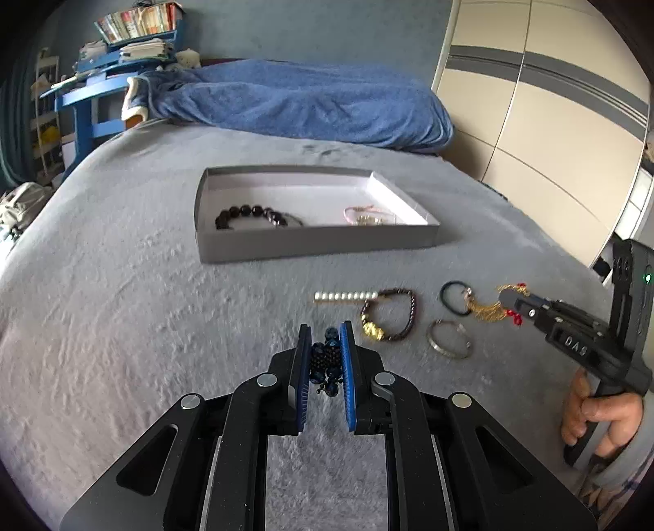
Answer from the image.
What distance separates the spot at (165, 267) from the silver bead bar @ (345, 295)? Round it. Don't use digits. Seven inches
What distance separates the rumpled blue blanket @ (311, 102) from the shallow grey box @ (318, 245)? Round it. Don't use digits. Thirty-two inches
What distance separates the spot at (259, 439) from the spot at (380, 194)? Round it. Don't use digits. Seventeen inches
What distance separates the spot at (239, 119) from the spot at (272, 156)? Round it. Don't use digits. Seventeen inches
